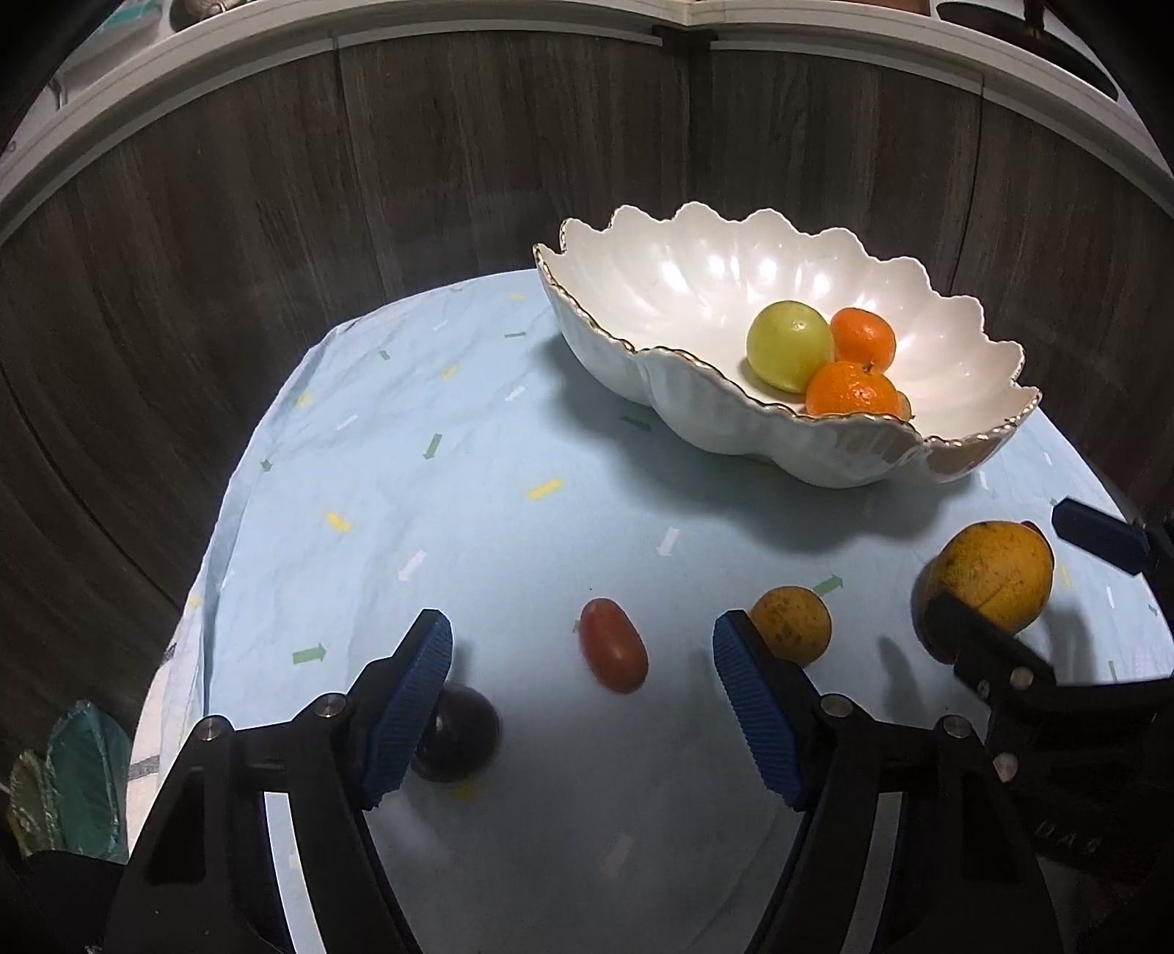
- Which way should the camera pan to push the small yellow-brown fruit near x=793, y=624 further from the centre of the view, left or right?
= left
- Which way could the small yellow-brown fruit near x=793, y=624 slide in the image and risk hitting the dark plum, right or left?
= left
